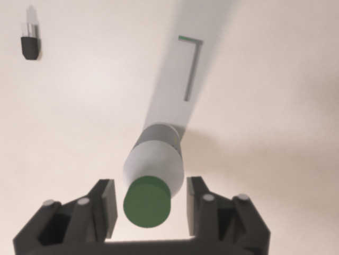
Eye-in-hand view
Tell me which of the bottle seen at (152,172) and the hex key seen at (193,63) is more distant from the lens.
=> the hex key
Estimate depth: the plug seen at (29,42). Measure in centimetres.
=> 26.2 cm
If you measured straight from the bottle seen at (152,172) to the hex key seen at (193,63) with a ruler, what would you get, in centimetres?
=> 16.3 cm
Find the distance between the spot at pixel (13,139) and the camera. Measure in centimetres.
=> 29.8 cm
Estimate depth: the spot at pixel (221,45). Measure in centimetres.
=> 27.4 cm
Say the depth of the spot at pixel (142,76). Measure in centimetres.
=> 28.1 cm
